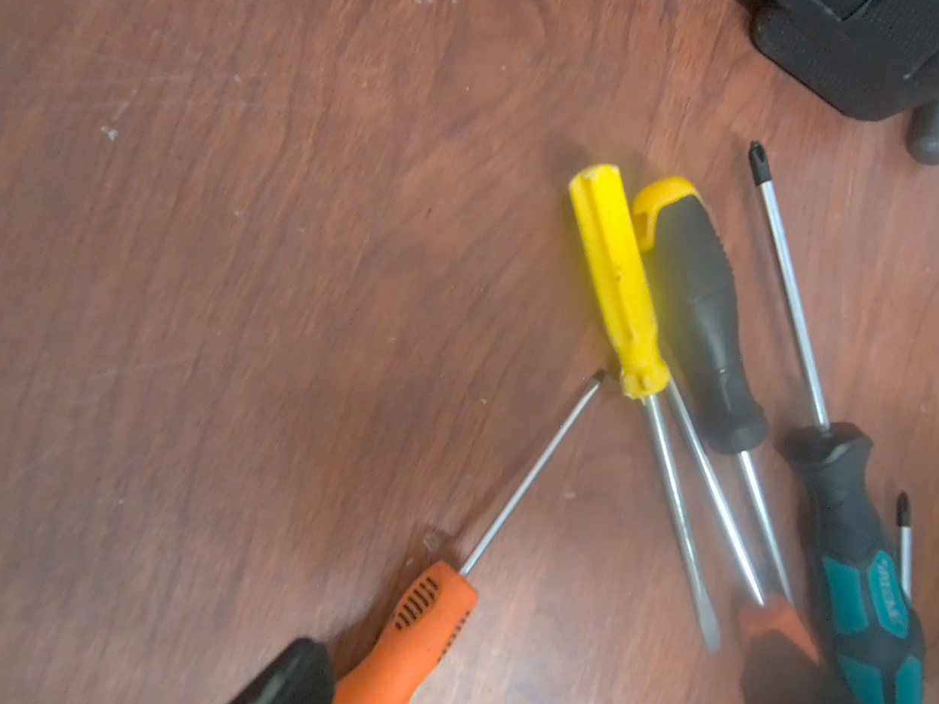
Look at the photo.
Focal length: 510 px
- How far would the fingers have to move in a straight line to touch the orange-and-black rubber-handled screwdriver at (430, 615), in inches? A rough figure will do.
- My estimate: 2 inches.
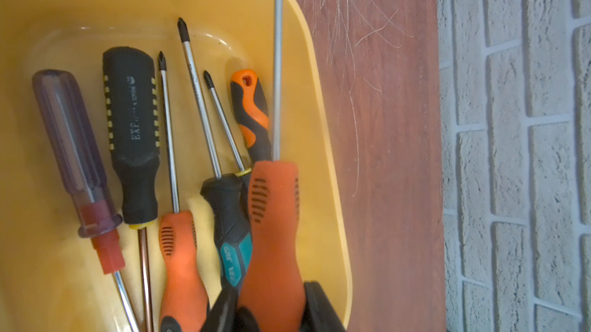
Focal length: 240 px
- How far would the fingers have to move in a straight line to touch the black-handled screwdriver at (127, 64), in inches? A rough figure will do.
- My estimate: 5 inches.
